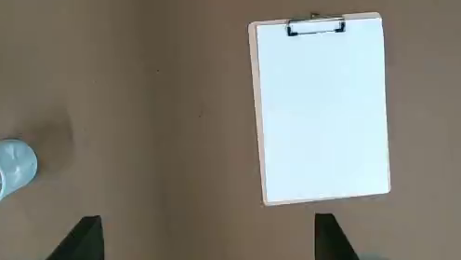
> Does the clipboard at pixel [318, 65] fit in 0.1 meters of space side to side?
No
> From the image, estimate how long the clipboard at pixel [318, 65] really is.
About 0.312 meters
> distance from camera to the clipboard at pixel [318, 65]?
About 0.597 meters
